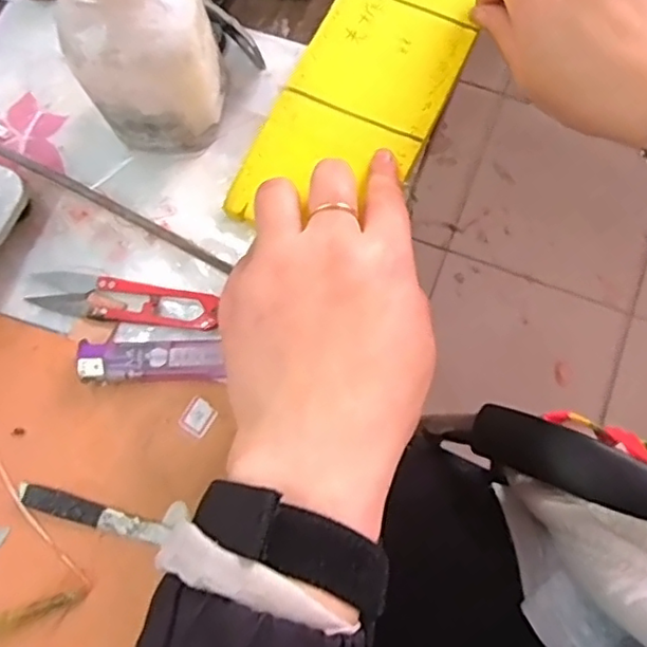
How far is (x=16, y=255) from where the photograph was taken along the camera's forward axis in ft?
1.125

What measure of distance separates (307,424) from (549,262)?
856 mm

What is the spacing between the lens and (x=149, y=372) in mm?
316

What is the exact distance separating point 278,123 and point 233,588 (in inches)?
8.93

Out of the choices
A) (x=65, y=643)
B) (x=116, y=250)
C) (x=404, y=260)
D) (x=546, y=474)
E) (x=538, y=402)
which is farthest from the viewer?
(x=538, y=402)

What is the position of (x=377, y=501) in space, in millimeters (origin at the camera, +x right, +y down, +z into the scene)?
(20, 64, 241)

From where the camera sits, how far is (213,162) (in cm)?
34.7

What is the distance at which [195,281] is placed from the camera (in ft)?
1.079

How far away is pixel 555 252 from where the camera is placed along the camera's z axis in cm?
99.6

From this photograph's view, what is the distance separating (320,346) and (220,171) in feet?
0.488

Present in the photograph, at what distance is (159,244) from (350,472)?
0.170 metres

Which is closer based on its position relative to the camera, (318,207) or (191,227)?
(318,207)

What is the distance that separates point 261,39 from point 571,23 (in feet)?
0.571

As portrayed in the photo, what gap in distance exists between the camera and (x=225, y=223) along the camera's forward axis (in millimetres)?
336

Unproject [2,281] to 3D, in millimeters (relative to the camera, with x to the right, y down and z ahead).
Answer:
(-165, -23, 341)

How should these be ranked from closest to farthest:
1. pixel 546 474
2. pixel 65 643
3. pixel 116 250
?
pixel 65 643, pixel 116 250, pixel 546 474

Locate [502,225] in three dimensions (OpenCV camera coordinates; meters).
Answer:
(0.290, -0.160, 1.008)

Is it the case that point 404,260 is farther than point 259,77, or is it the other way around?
point 259,77

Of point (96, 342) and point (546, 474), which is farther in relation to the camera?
point (546, 474)

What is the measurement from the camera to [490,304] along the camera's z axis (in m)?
0.990

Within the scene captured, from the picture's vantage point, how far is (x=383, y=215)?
0.911 ft

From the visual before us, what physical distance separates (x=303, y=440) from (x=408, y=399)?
4.7 cm

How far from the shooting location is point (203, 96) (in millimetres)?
311
